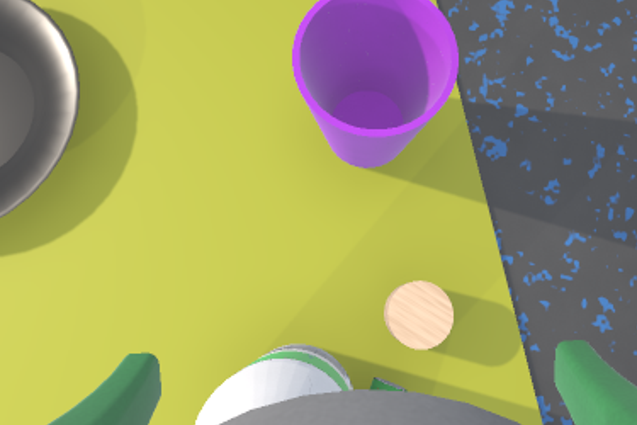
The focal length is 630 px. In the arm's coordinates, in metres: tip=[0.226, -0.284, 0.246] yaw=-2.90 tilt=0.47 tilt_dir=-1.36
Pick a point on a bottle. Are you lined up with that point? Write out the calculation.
Bottle: pixel (274, 383)
Spot straight below the gripper: (350, 328)
Error right in the picture ~ -0.028 m
Error up in the picture ~ -0.014 m
Picture right, in the arm's axes = (cos(yaw), sin(yaw)) = (cos(-2.90), sin(-2.90)) = (-0.971, -0.239)
Picture up, in the arm's axes = (-sin(yaw), cos(yaw)) = (0.239, -0.971)
Move = error right * picture right + error up * picture up = -0.028 * (-0.971, -0.239) + (-0.014) * (0.239, -0.971) = (0.024, 0.020) m
New position = tip + move = (0.226, -0.284) + (0.024, 0.020) = (0.250, -0.264) m
Distance to move = sqrt(0.024**2 + 0.020**2) = 0.031 m
Lined up (within 0.02 m)? 0.031 >= 0.02, so no
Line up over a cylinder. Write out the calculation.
Cylinder: pixel (418, 315)
Spot straight below the gripper: (350, 328)
Error right in the picture ~ 0.033 m
Error up in the picture ~ 0.006 m
Picture right, in the arm's axes = (cos(yaw), sin(yaw)) = (cos(-2.90), sin(-2.90)) = (-0.971, -0.239)
Picture up, in the arm's axes = (-sin(yaw), cos(yaw)) = (0.239, -0.971)
Move = error right * picture right + error up * picture up = 0.033 * (-0.971, -0.239) + 0.006 * (0.239, -0.971) = (-0.031, -0.014) m
New position = tip + move = (0.226, -0.284) + (-0.031, -0.014) = (0.195, -0.298) m
Distance to move = sqrt((-0.031)**2 + (-0.014)**2) = 0.034 m
Lined up already (within 0.02 m)? 0.034 >= 0.02, so no
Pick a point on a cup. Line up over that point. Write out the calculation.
Cup: pixel (374, 68)
Spot straight below the gripper: (350, 328)
Error right in the picture ~ 0.015 m
Error up in the picture ~ 0.133 m
Picture right, in the arm's axes = (cos(yaw), sin(yaw)) = (cos(-2.90), sin(-2.90)) = (-0.971, -0.239)
Picture up, in the arm's axes = (-sin(yaw), cos(yaw)) = (0.239, -0.971)
Move = error right * picture right + error up * picture up = 0.015 * (-0.971, -0.239) + 0.133 * (0.239, -0.971) = (0.017, -0.133) m
New position = tip + move = (0.226, -0.284) + (0.017, -0.133) = (0.243, -0.417) m
Distance to move = sqrt(0.017**2 + (-0.133)**2) = 0.134 m
Lined up already (within 0.02 m)? 0.134 >= 0.02, so no
